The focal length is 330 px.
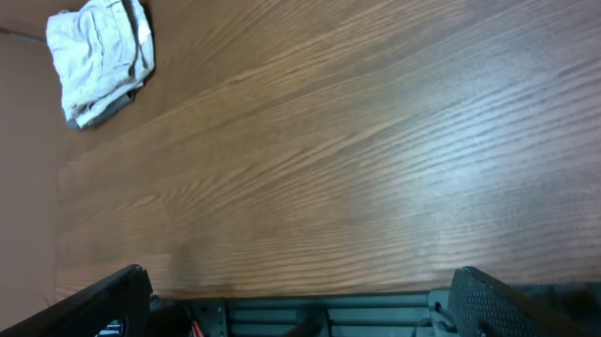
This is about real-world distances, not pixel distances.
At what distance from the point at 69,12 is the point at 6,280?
2.237 ft

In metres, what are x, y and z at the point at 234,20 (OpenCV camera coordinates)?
(-0.121, -0.270, 0.583)

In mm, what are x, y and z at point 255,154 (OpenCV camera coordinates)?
(-73, -23, 525)

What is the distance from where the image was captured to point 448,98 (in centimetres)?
37.4

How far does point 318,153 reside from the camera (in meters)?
0.461

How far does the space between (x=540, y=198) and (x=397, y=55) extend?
0.229 metres

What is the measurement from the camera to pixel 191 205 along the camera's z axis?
59.5 centimetres

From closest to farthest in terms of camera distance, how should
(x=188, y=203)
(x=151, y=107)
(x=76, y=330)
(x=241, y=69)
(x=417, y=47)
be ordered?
(x=76, y=330) → (x=417, y=47) → (x=241, y=69) → (x=188, y=203) → (x=151, y=107)

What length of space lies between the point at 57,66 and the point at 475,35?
0.916 meters

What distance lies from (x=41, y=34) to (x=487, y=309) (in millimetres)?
1221

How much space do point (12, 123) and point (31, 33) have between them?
26.3 cm

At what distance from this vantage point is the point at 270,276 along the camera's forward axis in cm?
48.5

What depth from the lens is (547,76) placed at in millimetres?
325

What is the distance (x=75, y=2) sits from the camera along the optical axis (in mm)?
806

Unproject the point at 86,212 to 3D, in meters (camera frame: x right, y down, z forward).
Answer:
(-0.536, 0.111, 0.804)

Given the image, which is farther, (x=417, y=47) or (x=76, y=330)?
(x=417, y=47)

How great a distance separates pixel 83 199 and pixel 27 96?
1.214 ft

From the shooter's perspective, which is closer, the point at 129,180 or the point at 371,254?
the point at 371,254

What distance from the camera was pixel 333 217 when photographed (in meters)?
0.439

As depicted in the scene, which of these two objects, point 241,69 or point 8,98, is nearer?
point 241,69

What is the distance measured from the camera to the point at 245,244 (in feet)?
1.699

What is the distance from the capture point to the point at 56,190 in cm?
91.3

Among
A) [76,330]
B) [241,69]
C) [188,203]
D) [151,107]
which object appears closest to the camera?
[76,330]
